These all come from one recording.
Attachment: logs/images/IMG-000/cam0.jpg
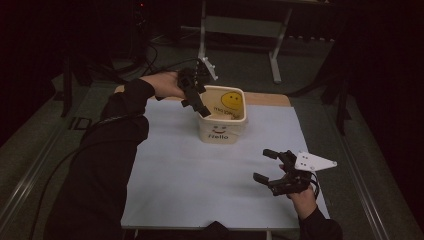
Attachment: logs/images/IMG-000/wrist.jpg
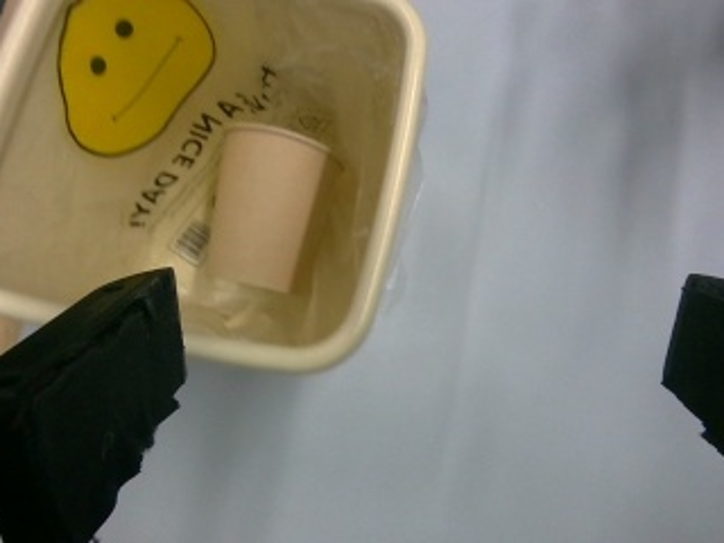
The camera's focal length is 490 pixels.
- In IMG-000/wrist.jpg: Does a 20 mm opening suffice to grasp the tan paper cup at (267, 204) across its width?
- no
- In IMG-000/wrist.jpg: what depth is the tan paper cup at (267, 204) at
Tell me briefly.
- Maybe 256 mm.
